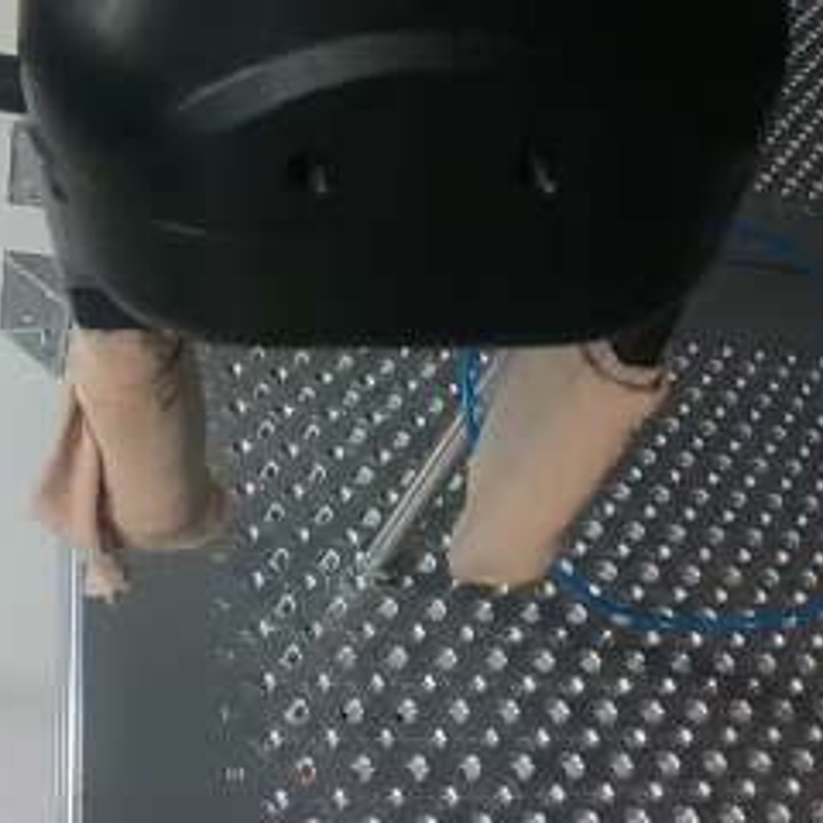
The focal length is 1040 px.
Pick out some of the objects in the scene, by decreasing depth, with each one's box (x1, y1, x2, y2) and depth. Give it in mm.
1. metal rod: [363, 353, 508, 580]; 353 mm
2. metal rod: [55, 545, 86, 823]; 339 mm

